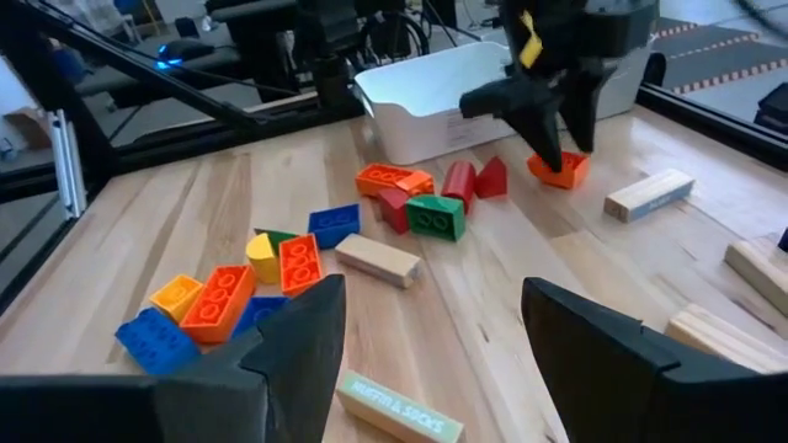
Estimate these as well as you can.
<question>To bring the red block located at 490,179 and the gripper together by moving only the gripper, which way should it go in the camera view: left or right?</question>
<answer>Right.</answer>
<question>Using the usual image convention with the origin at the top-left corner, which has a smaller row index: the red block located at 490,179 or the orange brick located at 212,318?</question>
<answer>The red block.</answer>
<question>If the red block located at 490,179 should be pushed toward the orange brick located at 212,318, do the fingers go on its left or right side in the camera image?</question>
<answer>Right.</answer>
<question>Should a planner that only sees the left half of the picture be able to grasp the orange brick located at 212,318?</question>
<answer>Yes.</answer>
